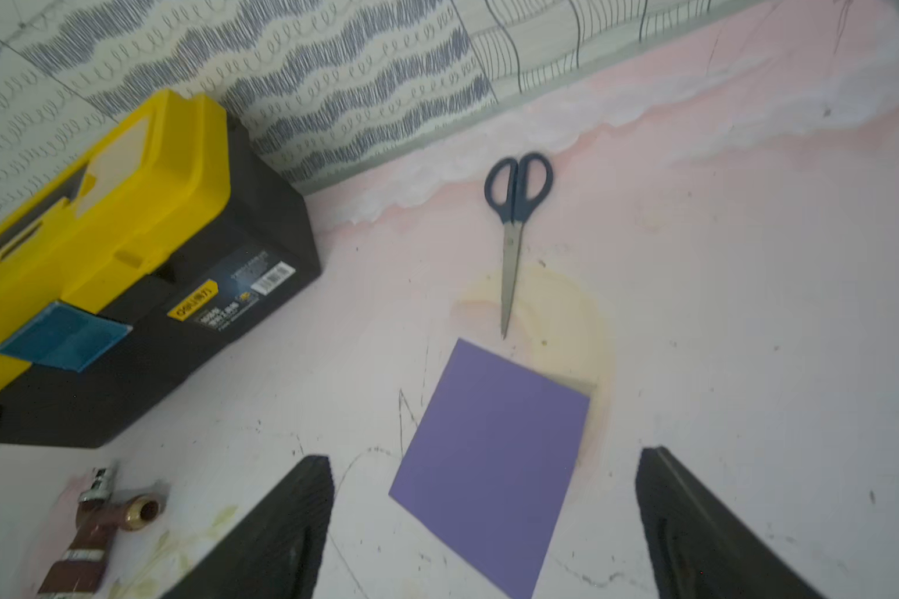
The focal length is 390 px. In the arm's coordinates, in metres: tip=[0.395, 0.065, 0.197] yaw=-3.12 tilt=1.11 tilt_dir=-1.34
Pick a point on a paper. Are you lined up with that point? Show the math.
Paper: at (483, 476)
Going straight down, the gripper lands at: (601, 512)
Error right in the image ≈ -0.077 m
Error up in the image ≈ 0.021 m
Image right, in the arm's axes = (cos(yaw), sin(yaw)) = (cos(-3.12), sin(-3.12)) = (-1.000, -0.022)
Image up, in the arm's axes = (-sin(yaw), cos(yaw)) = (0.022, -1.000)
Move = error right × image right + error up × image up = -0.077 × (-1.000, -0.022) + 0.021 × (0.022, -1.000) = (0.077, -0.019) m
New position = tip + move = (0.395, 0.065) + (0.077, -0.019) = (0.472, 0.046) m
Distance to move = √(0.077² + (-0.019)²) = 0.079 m
Lined up (within 0.02 m)? 0.079 ≥ 0.02, so no
